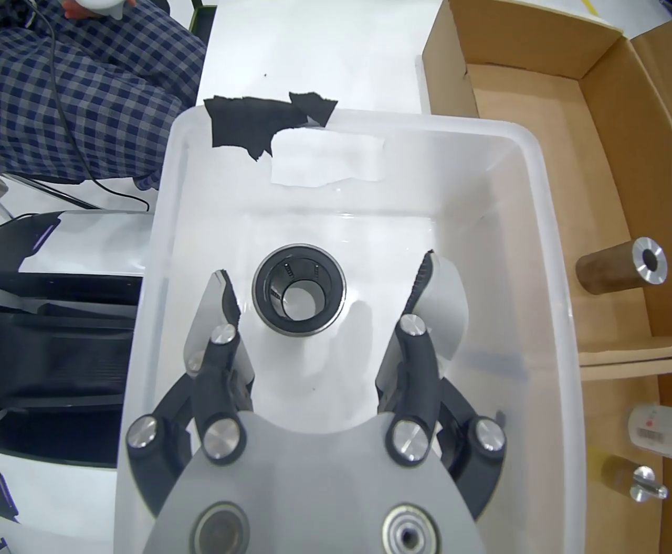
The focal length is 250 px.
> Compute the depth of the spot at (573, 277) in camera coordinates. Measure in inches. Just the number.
8.4
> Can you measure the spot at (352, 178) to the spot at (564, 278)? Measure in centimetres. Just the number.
13.4
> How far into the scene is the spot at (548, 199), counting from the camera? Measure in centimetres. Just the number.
12.1
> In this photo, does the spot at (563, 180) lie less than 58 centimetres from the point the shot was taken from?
yes
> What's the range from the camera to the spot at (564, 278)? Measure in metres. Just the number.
0.112
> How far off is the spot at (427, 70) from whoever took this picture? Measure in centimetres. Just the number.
25.5
